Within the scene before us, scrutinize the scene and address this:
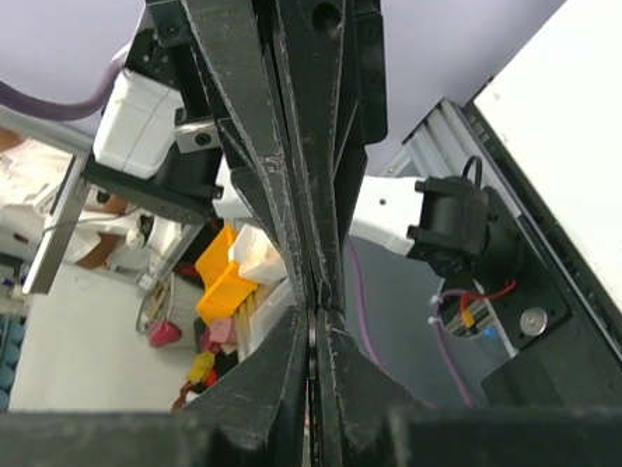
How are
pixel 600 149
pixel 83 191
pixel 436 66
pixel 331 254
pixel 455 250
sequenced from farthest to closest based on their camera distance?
1. pixel 83 191
2. pixel 436 66
3. pixel 600 149
4. pixel 455 250
5. pixel 331 254

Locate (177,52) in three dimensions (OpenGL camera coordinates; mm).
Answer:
(-45, 61, -187)

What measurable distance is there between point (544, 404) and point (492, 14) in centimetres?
48.9

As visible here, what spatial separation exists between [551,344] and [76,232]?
1227mm

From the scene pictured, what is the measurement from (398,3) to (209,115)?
55.7 centimetres

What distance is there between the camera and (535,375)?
1.724 ft

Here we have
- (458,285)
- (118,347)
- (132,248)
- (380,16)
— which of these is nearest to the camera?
(380,16)

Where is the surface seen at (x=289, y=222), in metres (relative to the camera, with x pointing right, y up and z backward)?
(-0.006, 0.003, -0.148)

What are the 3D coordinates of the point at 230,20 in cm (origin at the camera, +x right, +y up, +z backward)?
(-2.1, 5.6, -14.7)

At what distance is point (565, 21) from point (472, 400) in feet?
1.493

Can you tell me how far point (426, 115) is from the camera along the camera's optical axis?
0.805m

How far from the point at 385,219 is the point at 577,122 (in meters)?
0.253

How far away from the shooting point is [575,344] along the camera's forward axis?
1.651ft

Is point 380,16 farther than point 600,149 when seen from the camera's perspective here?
No

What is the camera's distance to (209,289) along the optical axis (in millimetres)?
1068

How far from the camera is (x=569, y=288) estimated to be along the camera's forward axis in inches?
20.77

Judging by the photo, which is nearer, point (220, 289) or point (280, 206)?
point (280, 206)

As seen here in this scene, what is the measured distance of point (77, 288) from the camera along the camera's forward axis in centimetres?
267.4

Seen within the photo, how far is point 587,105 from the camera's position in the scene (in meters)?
0.585

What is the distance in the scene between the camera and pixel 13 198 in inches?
53.62

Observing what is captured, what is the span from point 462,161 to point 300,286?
2.003 ft

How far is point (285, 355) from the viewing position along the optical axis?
10.4cm

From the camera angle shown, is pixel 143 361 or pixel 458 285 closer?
pixel 458 285
